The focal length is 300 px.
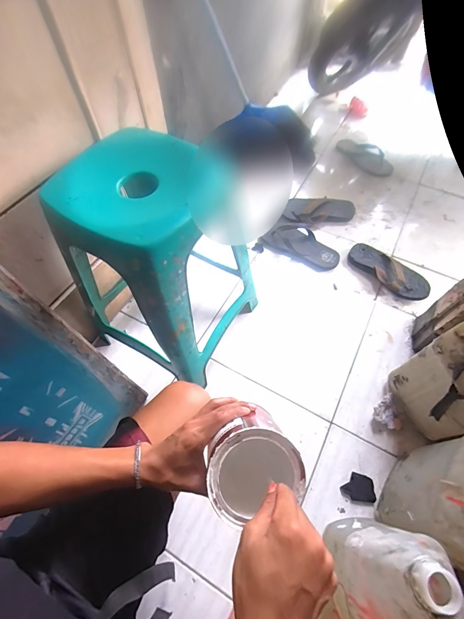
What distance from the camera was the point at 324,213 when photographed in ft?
3.394

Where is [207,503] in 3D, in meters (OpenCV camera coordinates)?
(-0.053, 0.418, 0.648)

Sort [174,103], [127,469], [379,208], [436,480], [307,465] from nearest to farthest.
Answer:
[127,469] < [436,480] < [307,465] < [174,103] < [379,208]

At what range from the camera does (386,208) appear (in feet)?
3.500

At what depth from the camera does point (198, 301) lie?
881 mm

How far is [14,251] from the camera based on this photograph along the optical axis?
53.1 centimetres

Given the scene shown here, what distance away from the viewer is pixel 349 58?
4.040 feet

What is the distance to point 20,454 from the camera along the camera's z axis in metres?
0.355

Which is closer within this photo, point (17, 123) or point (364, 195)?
point (17, 123)

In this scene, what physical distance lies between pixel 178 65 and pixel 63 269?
61.3cm

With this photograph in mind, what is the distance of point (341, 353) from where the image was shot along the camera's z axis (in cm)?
82.1

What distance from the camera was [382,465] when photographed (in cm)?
67.5

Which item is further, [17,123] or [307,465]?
[307,465]

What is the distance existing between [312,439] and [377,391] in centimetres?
21.1

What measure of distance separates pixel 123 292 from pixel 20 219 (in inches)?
13.71

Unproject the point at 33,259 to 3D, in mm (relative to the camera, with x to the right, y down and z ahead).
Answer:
(-377, -95, 571)

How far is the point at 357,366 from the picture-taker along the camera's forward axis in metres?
0.795

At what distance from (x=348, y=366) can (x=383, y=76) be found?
1.512m

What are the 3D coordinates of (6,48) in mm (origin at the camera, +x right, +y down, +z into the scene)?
(-260, -300, 347)

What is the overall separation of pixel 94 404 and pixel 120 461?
0.904ft

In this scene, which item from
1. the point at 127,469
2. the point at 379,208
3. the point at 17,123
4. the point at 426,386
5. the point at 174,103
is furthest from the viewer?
the point at 379,208

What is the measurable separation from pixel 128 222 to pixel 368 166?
1.097 metres

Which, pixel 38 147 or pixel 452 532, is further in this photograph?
pixel 38 147
